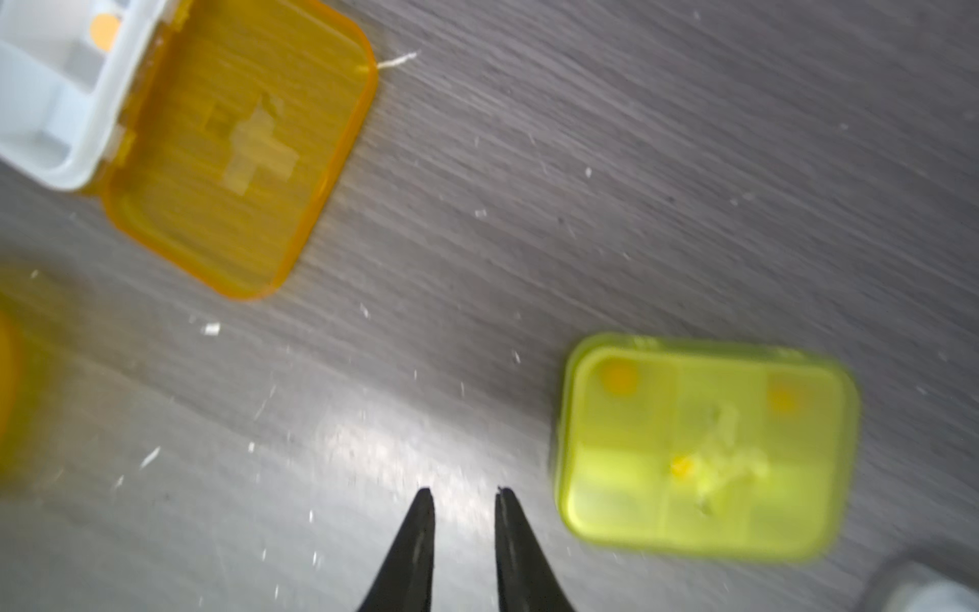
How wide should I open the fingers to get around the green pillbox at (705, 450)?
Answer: 7.9 cm
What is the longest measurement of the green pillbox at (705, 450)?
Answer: 11.3 cm
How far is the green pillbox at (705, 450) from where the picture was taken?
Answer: 13.1 cm
